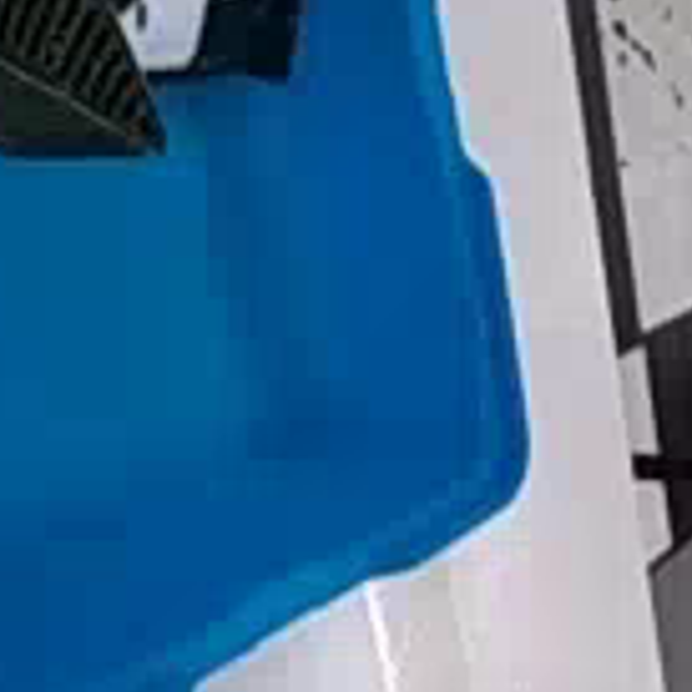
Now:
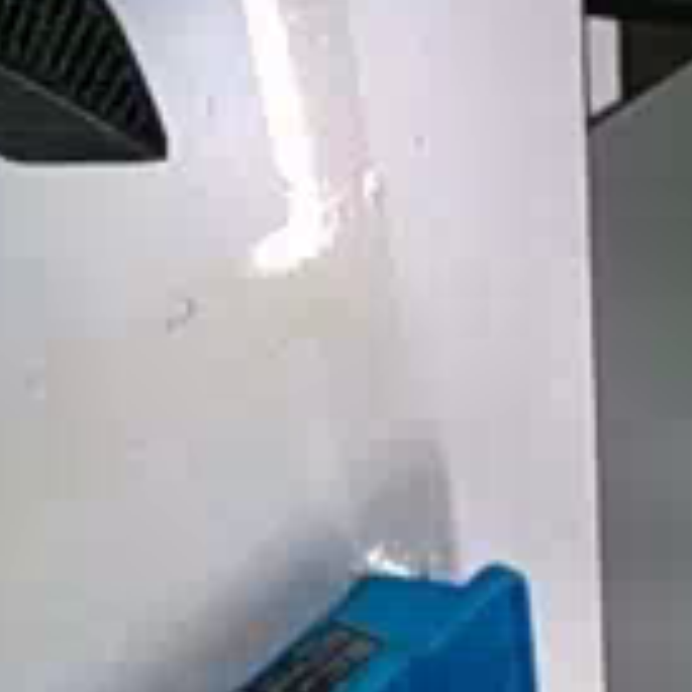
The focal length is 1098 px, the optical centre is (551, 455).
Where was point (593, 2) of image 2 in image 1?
[641, 469]
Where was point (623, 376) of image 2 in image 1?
out of view
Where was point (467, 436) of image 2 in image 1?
out of view
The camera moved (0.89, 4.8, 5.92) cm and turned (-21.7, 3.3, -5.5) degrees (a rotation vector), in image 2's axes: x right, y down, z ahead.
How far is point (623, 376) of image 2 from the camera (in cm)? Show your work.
Match in image 1: out of view, so can't triangulate
Estimated depth ≈ 244.6 cm
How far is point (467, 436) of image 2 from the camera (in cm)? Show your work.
Match in image 1: out of view, so can't triangulate
Estimated depth ≈ 58.1 cm
